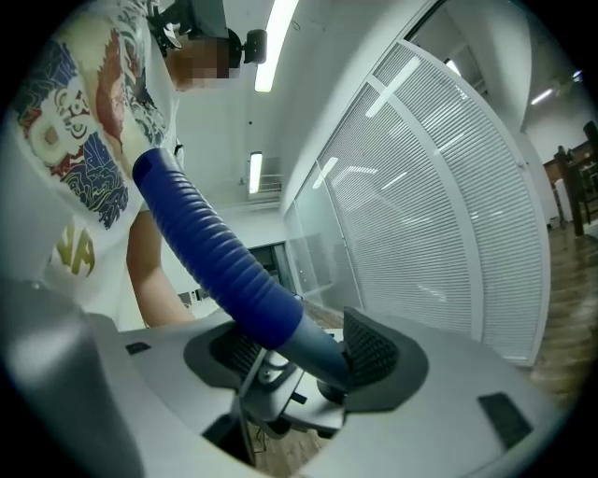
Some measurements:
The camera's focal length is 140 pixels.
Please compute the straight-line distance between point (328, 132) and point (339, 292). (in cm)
226.5 cm

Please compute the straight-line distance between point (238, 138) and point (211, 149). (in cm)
62.1 cm

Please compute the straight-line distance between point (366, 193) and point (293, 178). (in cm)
190.8 cm

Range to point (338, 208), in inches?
67.9 in

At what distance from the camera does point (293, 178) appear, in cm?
280.4 cm

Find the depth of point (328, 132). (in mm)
1505 mm

